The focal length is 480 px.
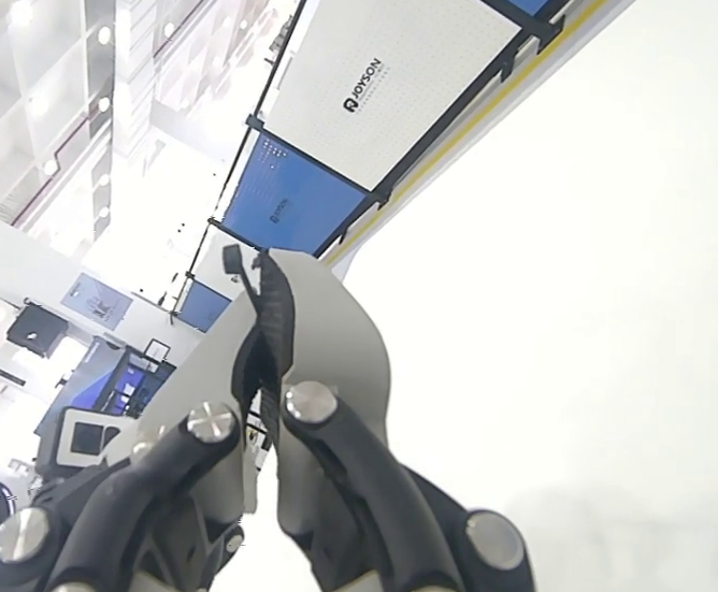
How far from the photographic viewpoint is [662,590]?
17.8 cm

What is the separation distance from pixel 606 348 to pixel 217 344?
203 millimetres

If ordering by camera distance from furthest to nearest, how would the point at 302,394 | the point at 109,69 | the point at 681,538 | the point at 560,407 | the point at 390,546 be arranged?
the point at 109,69, the point at 560,407, the point at 681,538, the point at 302,394, the point at 390,546

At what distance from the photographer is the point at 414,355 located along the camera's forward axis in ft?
1.355

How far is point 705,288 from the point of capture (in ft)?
0.725

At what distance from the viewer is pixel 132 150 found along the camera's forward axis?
206.31 inches

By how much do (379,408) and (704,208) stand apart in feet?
0.705

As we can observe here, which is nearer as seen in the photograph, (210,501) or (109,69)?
(210,501)

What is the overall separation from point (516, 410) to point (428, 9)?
5.879 feet

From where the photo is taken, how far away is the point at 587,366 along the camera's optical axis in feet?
0.830

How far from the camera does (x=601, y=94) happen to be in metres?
0.369

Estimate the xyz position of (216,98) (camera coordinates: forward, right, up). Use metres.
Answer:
(5.479, -1.731, 2.361)

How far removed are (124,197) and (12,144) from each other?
145.4 cm

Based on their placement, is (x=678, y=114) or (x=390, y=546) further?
(x=678, y=114)

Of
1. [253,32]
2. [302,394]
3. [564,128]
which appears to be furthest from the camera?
[253,32]

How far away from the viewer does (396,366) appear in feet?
1.416

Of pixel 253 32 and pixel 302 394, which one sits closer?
pixel 302 394

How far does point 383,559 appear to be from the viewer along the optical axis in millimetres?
69

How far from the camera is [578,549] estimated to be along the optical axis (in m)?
0.210

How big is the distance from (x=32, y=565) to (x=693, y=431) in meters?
0.214

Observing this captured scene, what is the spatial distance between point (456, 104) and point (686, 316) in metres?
1.968

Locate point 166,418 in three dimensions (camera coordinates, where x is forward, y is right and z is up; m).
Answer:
(0.094, -0.040, -0.025)

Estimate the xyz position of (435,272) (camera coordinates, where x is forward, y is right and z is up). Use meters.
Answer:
(0.458, 0.066, 0.022)
